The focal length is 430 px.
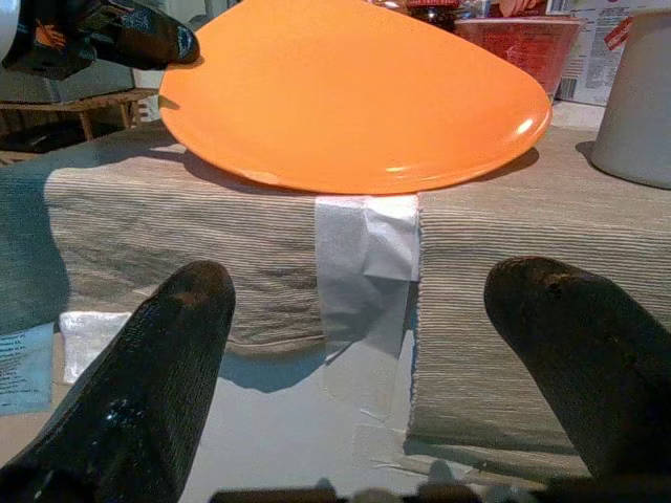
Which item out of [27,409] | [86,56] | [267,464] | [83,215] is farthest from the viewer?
[267,464]

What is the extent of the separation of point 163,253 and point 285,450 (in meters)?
0.18

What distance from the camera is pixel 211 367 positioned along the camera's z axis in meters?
0.09

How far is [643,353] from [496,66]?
26.3 centimetres

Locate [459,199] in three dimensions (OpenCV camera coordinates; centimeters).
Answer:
(5.8, -2.2, 19.4)

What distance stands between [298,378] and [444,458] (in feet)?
0.34

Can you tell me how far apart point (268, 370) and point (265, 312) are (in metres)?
0.07

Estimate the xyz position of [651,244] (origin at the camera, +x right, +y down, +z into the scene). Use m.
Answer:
(0.126, -0.001, 0.165)

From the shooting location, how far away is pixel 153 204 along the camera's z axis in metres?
0.21

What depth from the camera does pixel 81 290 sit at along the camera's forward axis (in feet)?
0.82

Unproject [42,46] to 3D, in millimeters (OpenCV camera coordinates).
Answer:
(-124, -86, 179)

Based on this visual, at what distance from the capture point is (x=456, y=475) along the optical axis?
27.3 cm

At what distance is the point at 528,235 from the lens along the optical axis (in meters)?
0.17

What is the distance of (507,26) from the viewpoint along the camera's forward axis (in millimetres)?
413

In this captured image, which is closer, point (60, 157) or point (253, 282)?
point (253, 282)

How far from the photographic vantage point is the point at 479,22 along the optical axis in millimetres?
427

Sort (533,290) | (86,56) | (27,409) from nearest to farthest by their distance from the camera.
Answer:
(533,290) → (86,56) → (27,409)

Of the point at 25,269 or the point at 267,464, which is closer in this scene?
the point at 25,269

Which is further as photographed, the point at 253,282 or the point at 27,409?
the point at 27,409

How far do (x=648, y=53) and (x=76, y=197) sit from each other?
296 mm

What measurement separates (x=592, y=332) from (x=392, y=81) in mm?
245

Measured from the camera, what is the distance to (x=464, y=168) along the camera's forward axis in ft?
0.70

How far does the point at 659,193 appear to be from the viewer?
210 mm
